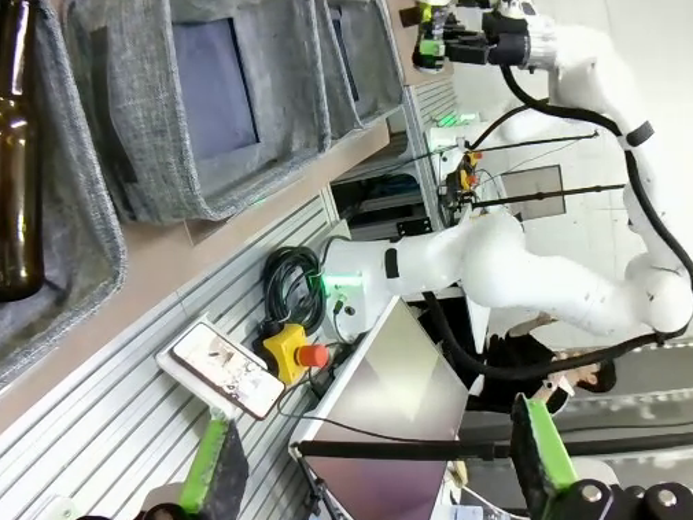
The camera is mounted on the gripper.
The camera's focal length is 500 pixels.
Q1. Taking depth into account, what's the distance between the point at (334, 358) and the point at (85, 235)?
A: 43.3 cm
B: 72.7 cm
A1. B

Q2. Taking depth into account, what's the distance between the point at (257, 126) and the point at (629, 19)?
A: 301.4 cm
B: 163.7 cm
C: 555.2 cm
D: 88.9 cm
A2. A

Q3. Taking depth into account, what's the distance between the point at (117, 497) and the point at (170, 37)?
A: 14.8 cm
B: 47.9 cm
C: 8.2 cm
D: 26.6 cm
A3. B

